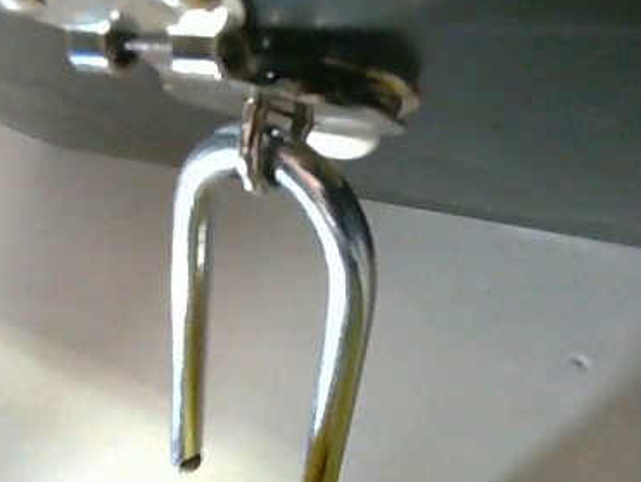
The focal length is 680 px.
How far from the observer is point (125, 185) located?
0.151m

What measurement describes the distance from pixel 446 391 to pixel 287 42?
0.214ft

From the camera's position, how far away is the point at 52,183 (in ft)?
0.538

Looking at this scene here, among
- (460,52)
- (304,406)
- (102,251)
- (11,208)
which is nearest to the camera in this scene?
(460,52)

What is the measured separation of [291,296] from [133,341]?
4.0cm

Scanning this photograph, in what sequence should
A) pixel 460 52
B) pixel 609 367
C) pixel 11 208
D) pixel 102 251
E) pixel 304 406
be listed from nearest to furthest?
1. pixel 460 52
2. pixel 609 367
3. pixel 304 406
4. pixel 102 251
5. pixel 11 208

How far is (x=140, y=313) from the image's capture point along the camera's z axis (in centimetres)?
14.1

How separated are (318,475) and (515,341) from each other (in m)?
0.042

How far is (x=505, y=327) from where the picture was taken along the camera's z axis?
0.102 meters

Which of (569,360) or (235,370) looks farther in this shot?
(235,370)

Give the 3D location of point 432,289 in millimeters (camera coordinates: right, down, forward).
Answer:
(18, 8, 109)

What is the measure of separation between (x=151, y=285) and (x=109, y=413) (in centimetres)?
2.9

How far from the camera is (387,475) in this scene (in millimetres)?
107

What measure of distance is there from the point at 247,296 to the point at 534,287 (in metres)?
0.052

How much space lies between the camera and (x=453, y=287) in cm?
10.8

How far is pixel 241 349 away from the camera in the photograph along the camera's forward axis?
0.414 feet

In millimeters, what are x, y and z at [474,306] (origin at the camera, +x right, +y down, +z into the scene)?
(24, 10, 106)

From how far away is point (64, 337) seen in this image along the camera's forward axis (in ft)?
0.498

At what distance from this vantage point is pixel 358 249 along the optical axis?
0.061 meters

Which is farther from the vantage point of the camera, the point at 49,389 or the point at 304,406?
the point at 49,389

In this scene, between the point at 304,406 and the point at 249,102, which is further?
the point at 304,406

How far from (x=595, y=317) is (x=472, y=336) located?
18mm

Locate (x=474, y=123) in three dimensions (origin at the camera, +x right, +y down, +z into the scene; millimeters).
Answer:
(14, -11, 66)
